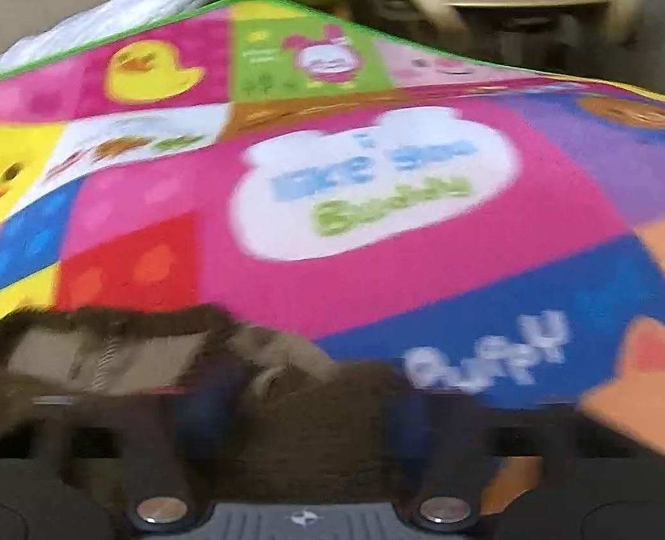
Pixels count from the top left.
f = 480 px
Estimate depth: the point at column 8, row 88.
About 0.458 metres.
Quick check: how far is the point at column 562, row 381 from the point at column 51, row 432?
About 0.145 metres.
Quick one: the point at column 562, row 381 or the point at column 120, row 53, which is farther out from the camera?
The point at column 120, row 53.
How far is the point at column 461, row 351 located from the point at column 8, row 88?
About 0.585 metres.
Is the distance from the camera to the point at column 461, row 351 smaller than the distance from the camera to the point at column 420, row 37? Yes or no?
Yes.
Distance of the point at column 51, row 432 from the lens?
About 0.067 metres.
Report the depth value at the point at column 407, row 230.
About 0.199 metres.
